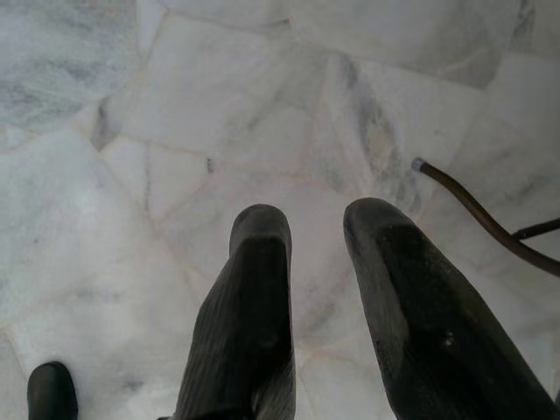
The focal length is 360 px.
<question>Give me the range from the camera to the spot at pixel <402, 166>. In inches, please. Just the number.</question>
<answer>28.8</answer>
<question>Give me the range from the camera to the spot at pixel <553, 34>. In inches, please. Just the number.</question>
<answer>33.6</answer>
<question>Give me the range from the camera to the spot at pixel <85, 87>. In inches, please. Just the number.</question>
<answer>29.1</answer>
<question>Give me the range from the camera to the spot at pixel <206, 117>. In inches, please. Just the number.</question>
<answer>28.8</answer>
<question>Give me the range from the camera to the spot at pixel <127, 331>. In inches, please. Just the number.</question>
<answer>25.1</answer>
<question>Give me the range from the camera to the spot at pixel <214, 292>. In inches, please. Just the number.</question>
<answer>2.6</answer>
